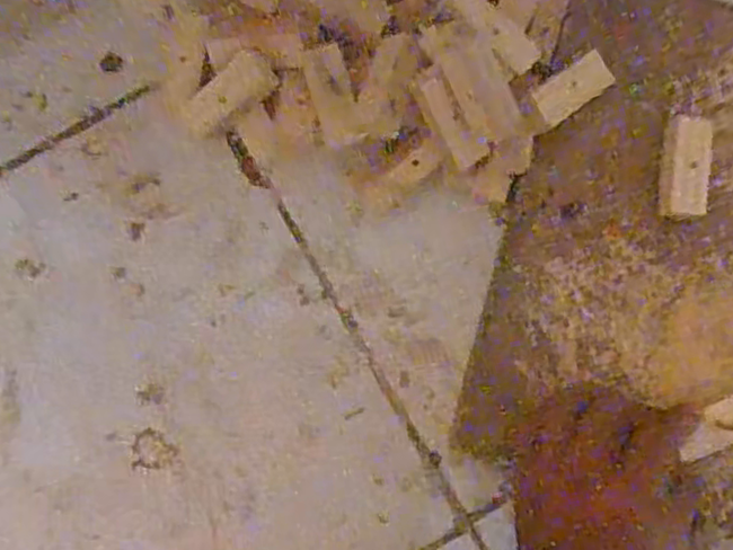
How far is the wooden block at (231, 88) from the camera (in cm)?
41.6
